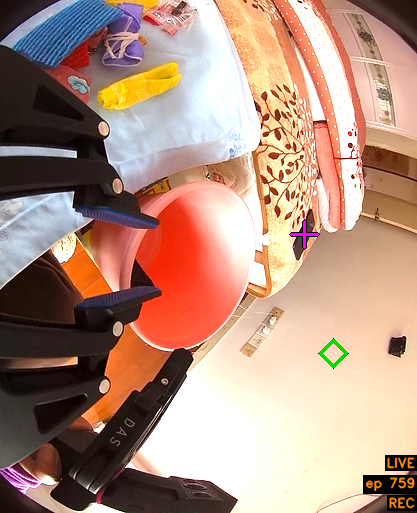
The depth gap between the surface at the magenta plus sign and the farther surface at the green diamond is 43.7 cm.
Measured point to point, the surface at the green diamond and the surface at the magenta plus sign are 96.9 cm apart.
